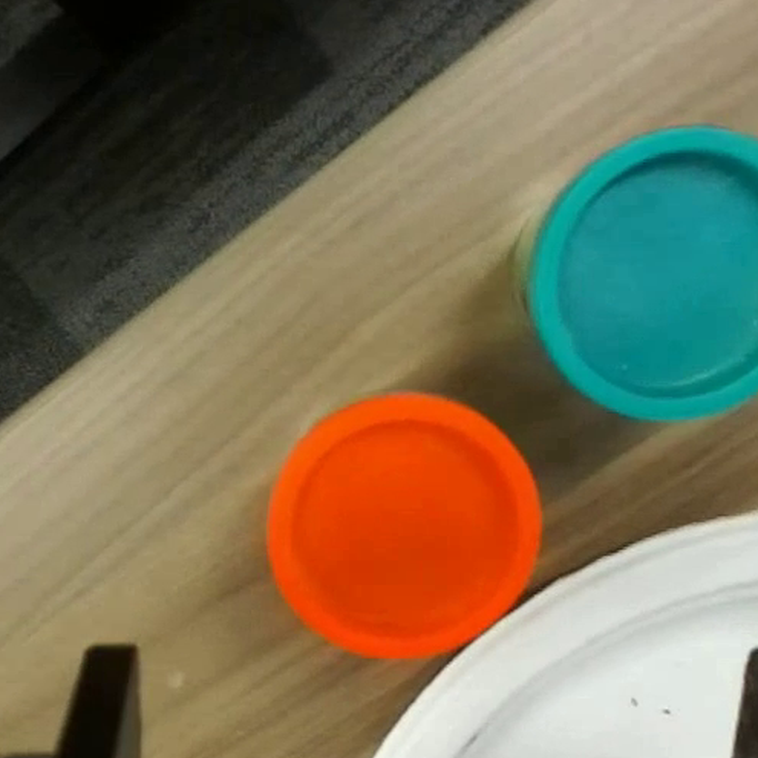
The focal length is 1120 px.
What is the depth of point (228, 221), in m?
1.287
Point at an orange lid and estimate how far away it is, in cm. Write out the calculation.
Position in the image: (406, 498)
Edges: (268, 526), (539, 526)
Size in the image = 539 - 268 = 271 px
Physical size: about 5.1 cm
Distance = focal length * physical size / size in the image = 1120 * 5.1 / 271 = 21.1 cm
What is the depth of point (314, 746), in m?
0.282
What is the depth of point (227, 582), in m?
0.272
